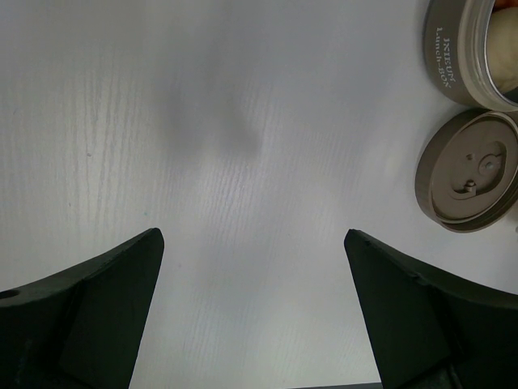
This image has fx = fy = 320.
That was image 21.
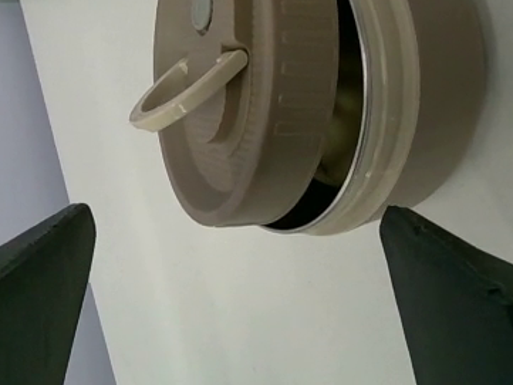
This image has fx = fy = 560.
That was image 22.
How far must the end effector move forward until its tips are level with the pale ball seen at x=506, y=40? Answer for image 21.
About 0.14 m.
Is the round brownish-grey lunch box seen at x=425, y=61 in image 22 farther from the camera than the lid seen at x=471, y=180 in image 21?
No.
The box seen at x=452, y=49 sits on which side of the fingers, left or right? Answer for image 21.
Right.
